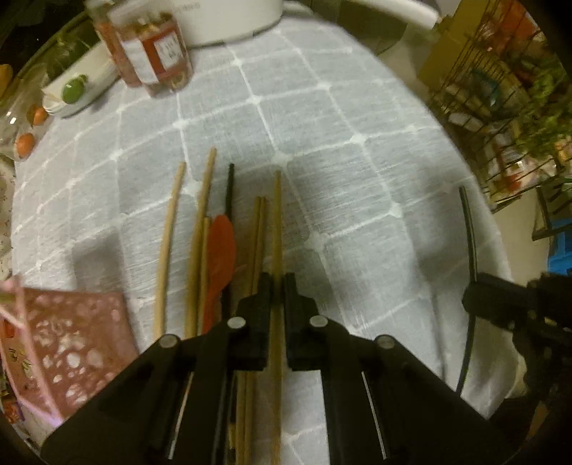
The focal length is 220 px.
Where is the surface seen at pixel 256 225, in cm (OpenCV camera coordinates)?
(-1.4, 0.0, 15.3)

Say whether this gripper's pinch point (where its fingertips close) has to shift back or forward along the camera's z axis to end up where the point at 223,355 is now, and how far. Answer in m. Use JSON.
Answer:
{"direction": "back", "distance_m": 0.070}

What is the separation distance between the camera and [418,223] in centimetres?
15.6

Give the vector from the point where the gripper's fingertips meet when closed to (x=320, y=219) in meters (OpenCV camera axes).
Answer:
(0.032, -0.039, 0.026)

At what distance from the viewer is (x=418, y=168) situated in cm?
16.9

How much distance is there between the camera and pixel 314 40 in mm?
214

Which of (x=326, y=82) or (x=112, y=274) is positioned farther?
(x=326, y=82)

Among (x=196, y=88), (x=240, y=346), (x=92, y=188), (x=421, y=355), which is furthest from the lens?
(x=196, y=88)

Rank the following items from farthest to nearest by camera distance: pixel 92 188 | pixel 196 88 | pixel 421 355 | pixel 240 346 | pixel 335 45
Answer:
1. pixel 335 45
2. pixel 196 88
3. pixel 92 188
4. pixel 421 355
5. pixel 240 346

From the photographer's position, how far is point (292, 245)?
5.95 inches

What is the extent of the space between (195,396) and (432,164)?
0.242 meters

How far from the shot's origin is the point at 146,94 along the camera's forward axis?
0.617 feet

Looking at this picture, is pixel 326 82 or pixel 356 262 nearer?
pixel 356 262

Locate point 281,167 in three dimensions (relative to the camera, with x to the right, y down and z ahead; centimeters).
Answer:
(0.4, -4.5, 16.6)

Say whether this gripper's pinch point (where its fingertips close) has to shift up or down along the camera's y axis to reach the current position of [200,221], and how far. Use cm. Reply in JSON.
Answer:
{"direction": "up", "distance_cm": 3.8}

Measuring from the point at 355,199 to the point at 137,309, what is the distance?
18.9 centimetres

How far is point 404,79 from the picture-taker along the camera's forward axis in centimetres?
67.0

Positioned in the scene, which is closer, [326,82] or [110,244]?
[110,244]

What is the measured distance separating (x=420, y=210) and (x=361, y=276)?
3.17 inches

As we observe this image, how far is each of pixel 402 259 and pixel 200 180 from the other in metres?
0.168

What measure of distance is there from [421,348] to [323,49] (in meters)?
0.339

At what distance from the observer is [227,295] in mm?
141

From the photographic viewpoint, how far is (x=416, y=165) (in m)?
0.170

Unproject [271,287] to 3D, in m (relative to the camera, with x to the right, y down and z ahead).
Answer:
(-0.003, 0.032, 0.111)

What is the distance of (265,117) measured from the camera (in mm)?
178

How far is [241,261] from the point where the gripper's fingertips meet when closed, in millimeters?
31

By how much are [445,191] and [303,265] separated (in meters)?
0.157
